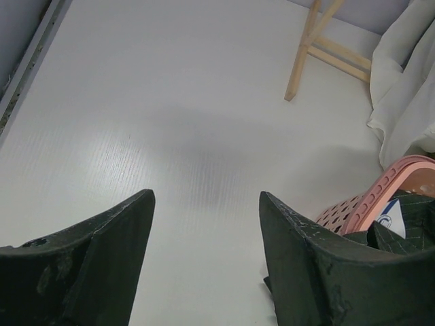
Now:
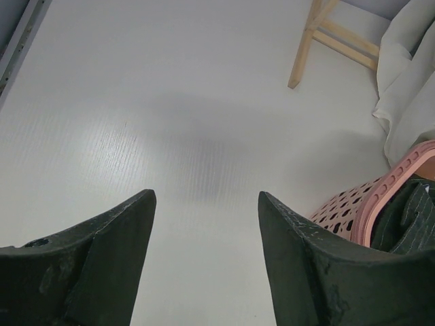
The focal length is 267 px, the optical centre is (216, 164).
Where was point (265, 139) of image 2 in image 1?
[263, 149]
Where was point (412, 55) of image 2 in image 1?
[403, 68]
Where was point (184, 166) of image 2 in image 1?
[185, 175]
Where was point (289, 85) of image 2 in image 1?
[285, 98]
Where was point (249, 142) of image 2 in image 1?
[247, 152]
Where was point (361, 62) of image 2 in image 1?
[355, 75]
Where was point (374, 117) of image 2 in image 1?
[369, 127]
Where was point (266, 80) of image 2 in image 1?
[263, 93]
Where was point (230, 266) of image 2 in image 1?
[230, 273]
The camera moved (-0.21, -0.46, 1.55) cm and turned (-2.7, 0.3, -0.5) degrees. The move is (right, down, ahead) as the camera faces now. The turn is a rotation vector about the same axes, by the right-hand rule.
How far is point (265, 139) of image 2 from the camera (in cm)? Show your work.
In image 1: (263, 149)
Lens distortion: small
Without the rotation = (263, 149) rotated by (2.7, -0.3, 0.5) degrees = (262, 137)
Shift in x = 262 − 265 = -3 px, too small to triangulate
Estimated depth ≈ 42.9 cm
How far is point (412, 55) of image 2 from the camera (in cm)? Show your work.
In image 1: (403, 68)
Lens distortion: small
Without the rotation = (403, 68) rotated by (2.7, -0.3, 0.5) degrees = (405, 56)
Shift in x = 405 − 412 = -7 px, too small to triangulate
Estimated depth ≈ 51.7 cm
